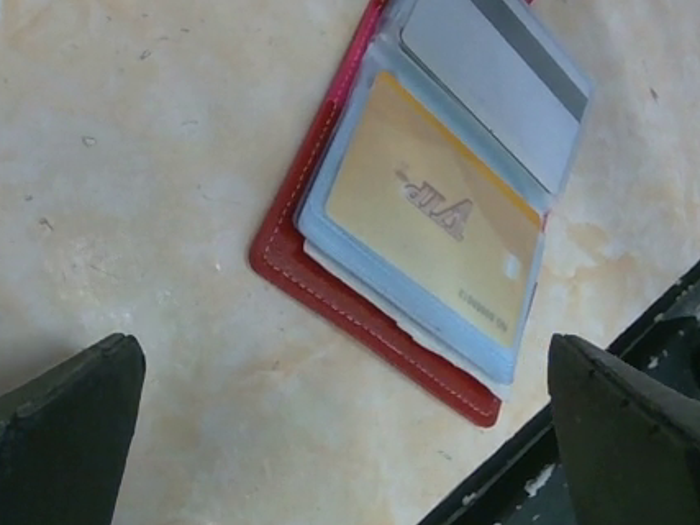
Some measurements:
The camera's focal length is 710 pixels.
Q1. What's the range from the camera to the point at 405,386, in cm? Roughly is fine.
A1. 22 centimetres

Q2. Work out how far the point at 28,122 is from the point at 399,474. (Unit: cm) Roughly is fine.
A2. 14 centimetres

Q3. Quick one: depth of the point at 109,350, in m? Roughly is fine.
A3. 0.13 metres

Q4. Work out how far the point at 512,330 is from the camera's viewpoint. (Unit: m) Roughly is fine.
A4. 0.24 metres

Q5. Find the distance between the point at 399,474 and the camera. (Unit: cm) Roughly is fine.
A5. 21 centimetres

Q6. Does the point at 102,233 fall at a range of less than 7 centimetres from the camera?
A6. No

